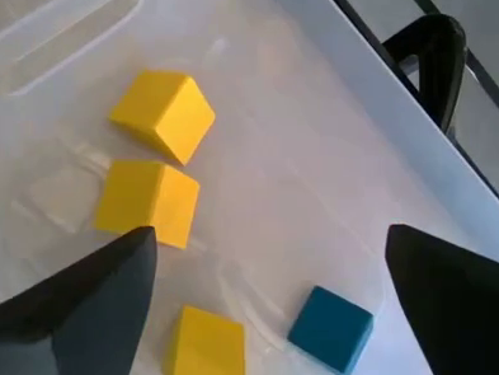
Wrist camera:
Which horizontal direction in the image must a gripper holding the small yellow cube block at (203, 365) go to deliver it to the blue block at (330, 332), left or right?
right
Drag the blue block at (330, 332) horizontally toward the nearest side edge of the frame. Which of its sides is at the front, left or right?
right
